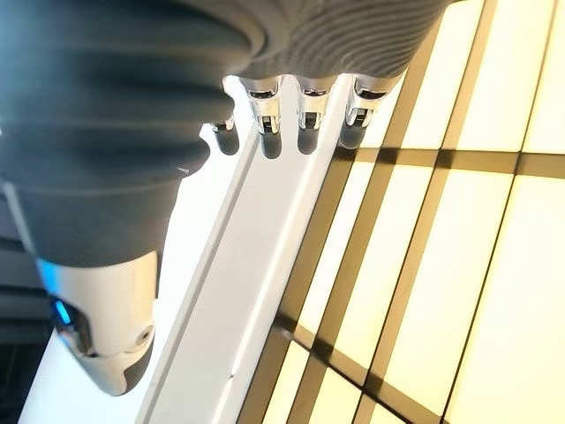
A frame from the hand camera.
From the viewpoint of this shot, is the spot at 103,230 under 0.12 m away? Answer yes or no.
Yes.

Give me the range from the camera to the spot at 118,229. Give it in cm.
7.6 cm.

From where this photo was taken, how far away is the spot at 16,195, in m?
0.065 m.

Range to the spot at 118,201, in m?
0.070 m.

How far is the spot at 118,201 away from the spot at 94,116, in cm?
2.0 cm.

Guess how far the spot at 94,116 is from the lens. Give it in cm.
6.0 cm.

